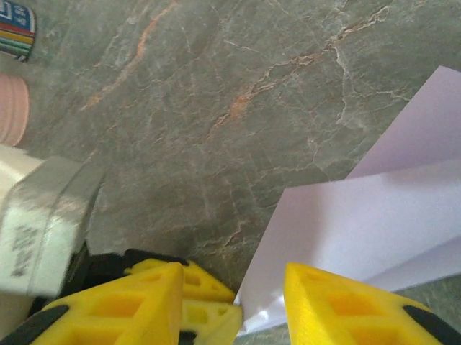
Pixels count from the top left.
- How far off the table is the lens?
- 5.7 inches
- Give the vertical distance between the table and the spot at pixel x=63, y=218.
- 3.8 inches
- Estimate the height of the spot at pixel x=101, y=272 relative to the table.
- 2.4 inches
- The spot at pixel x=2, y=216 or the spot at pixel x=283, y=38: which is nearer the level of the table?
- The spot at pixel x=283, y=38
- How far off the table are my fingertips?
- 2.6 inches
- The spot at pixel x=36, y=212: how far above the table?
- 4.0 inches
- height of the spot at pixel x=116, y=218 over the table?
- 0.0 inches
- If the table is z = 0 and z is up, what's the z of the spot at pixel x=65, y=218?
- 3.7 inches
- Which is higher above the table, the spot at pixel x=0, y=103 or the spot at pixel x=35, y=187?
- The spot at pixel x=35, y=187
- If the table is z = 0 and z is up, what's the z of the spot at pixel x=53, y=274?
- 3.7 inches
